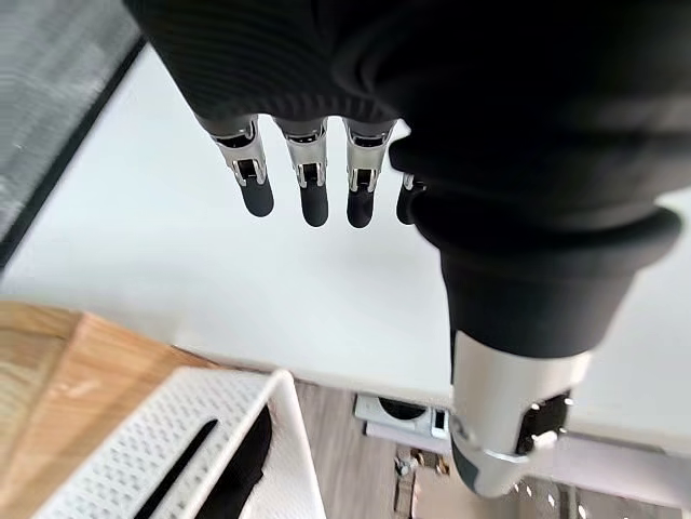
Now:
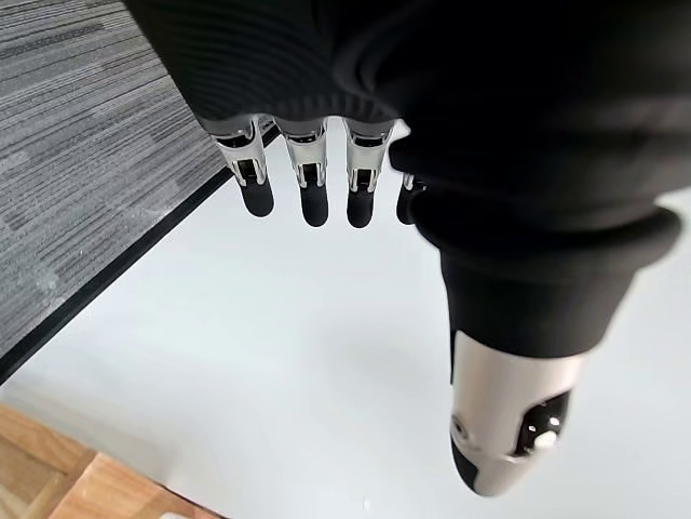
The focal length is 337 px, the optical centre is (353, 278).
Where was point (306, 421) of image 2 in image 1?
[292, 267]
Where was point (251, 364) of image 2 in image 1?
[227, 228]
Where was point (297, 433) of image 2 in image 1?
[286, 279]
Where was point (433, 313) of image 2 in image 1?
hidden
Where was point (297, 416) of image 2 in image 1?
[283, 265]
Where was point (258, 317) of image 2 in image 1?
[225, 181]
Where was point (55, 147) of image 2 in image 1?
out of view
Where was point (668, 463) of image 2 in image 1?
hidden
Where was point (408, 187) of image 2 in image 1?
on the gripper
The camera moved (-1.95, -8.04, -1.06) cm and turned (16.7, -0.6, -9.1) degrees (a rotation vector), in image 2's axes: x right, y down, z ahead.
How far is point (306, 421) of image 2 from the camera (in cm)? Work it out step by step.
In image 1: (292, 267)
Lens distortion: small
Without the rotation = (292, 267) rotated by (-16.7, 0.6, 9.1) degrees = (289, 357)
Shift in y = 357 - 421 = -64 px
Pixels from centre = 357 - 278 = 79 px
Depth = (focal length * move down - pixels from centre * move ahead) / shift = (337 * (-8.04) - 79 * (-1.06)) / (-64) = (-2709.48 - (-83.74)) / (-64) = -2625.74 / (-64) = 41.0 cm
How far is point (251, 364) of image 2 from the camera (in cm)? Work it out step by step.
In image 1: (227, 228)
Lens distortion: small
Without the rotation = (227, 228) rotated by (-16.7, 0.6, 9.1) degrees = (234, 308)
Shift in y = 308 - 364 = -56 px
Pixels from centre = 308 - 278 = 30 px
Depth = (focal length * move down - pixels from centre * move ahead) / shift = (337 * (-8.04) - 30 * (-1.06)) / (-56) = (-2709.48 - (-31.8)) / (-56) = -2677.68 / (-56) = 47.8 cm
